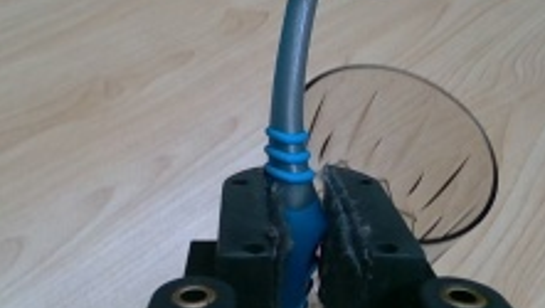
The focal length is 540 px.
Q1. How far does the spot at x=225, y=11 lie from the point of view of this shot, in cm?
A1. 36.8 centimetres

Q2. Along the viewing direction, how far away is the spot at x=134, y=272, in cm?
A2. 24.7 centimetres

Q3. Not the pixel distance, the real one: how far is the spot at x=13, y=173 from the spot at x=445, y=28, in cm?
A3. 30.9 centimetres

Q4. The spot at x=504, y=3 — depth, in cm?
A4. 43.7 centimetres

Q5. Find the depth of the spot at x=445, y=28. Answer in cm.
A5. 40.2 centimetres

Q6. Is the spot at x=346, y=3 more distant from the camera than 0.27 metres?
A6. Yes

